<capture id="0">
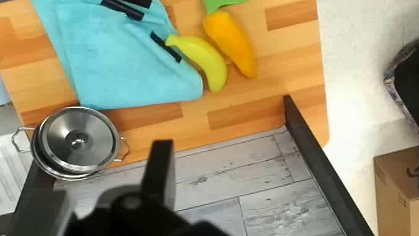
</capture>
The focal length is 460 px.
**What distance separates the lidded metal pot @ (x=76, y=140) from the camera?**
The depth is 57.2 cm.

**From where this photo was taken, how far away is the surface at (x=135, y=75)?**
I'd say 53.9 cm.

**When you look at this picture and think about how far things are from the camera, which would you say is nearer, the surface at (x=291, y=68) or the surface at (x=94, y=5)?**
The nearer one is the surface at (x=94, y=5).

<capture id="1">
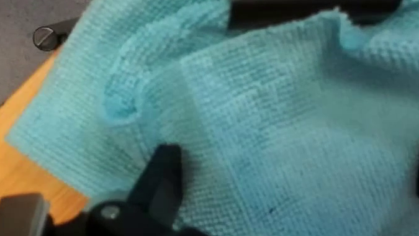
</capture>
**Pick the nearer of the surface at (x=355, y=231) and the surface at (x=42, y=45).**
It's the surface at (x=355, y=231).

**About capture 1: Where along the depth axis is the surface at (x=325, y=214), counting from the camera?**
15.5 cm, roughly.

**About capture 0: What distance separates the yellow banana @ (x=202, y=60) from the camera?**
It's about 52.7 cm away.

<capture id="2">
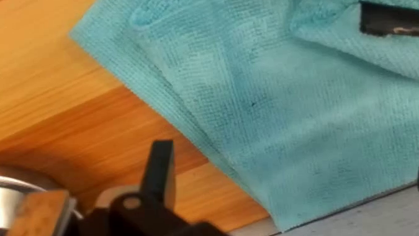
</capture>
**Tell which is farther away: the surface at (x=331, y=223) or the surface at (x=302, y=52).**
Looks like the surface at (x=331, y=223).

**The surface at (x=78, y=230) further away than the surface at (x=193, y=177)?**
nope

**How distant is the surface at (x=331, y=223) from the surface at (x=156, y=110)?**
About 10.5 cm apart.

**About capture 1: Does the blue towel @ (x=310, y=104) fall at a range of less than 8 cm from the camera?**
nope

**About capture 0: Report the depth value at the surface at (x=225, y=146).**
60.7 cm.

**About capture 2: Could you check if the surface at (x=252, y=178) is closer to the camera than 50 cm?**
yep

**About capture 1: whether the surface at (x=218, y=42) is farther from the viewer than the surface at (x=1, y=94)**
nope

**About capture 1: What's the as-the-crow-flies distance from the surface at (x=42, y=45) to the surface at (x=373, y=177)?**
About 63.8 cm.

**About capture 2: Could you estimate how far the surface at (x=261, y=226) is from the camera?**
I'd estimate 25.2 cm.

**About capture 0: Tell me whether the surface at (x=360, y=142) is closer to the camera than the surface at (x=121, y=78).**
nope

